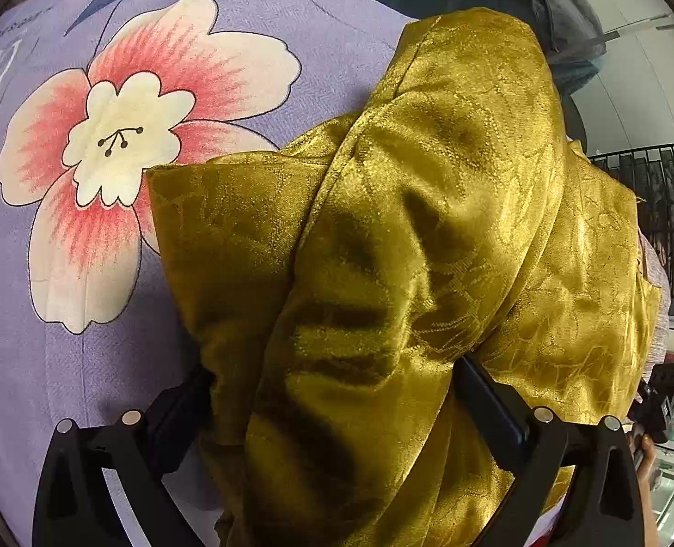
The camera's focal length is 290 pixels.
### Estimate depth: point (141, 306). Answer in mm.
98 mm

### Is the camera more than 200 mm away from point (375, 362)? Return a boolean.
false

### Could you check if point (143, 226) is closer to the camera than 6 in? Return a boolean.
true

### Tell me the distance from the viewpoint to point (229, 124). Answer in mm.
115 mm

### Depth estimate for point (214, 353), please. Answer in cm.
8.9 cm

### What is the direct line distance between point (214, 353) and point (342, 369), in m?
0.044 m

